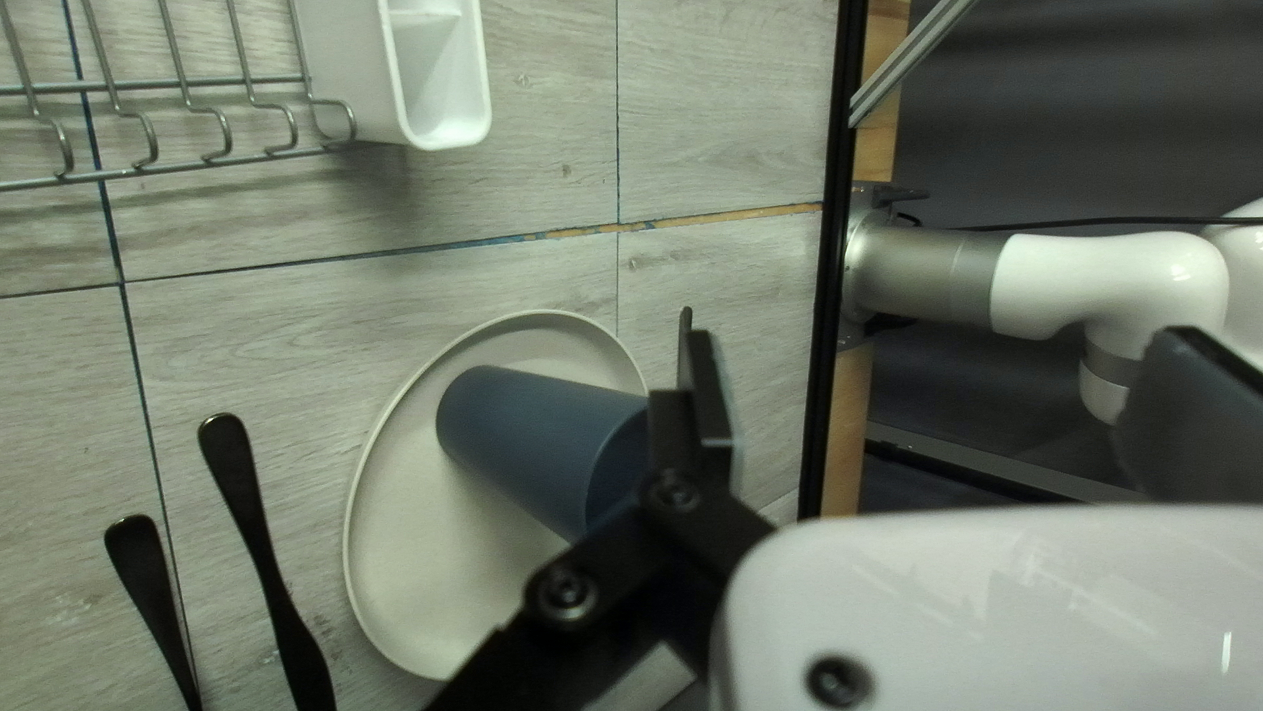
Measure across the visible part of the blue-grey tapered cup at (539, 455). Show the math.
True size ≈ 7.2 cm
Edges: (528, 510), (555, 378)
Size in the image = √((555 - 528)² + (510 - 378)²) = 135 px
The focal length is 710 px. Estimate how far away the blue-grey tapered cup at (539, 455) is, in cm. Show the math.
Depth = focal length × true size / size in the image = 710 × 7.2 / 135 = 37.9 cm
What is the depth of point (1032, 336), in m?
0.660
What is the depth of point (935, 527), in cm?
8.3
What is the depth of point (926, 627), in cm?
7.2
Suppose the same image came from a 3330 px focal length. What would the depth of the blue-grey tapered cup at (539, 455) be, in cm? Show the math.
Depth = focal length × true size / size in the image = 3330 × 7.2 / 135 = 177.6 cm
